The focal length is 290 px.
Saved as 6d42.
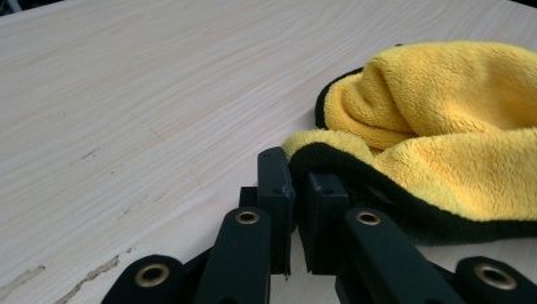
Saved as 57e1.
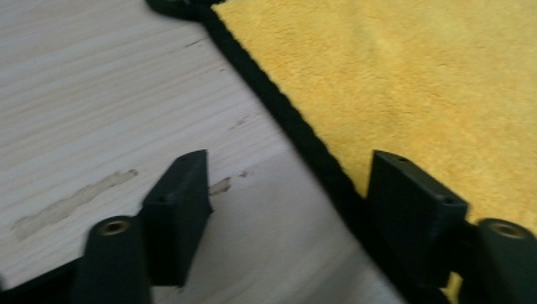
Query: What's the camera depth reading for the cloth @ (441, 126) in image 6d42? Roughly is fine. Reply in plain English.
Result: Its depth is about 17 centimetres.
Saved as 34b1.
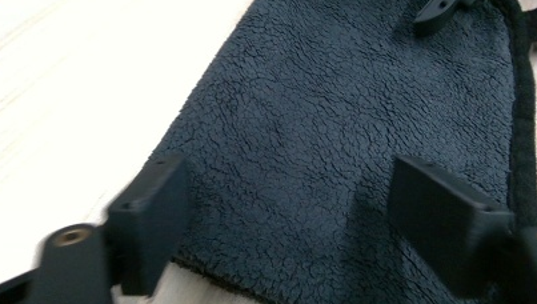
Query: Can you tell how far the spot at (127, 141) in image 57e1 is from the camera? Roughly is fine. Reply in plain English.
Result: 12 centimetres.
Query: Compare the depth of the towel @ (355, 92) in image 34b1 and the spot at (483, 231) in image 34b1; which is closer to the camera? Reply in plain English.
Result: Closer: the spot at (483, 231) in image 34b1
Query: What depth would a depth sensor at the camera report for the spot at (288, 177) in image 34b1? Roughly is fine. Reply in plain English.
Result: 10 centimetres, roughly.
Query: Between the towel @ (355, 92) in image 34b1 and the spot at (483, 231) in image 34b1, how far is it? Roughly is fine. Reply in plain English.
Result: About 8 centimetres, straight-line.
